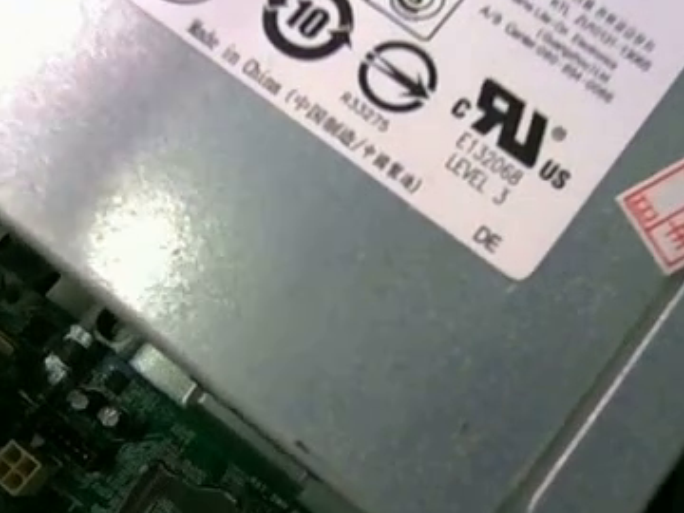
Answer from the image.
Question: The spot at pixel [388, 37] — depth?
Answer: 5.9 cm

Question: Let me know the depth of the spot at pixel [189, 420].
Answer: 19.1 cm

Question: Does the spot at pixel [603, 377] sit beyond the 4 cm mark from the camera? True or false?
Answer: true

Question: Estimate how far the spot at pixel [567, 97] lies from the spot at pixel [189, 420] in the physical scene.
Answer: 15.4 cm

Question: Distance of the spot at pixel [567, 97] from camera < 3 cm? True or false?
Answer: false

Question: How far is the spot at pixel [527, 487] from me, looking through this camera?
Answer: 5.0 cm

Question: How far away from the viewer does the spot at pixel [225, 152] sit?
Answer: 5.7 cm

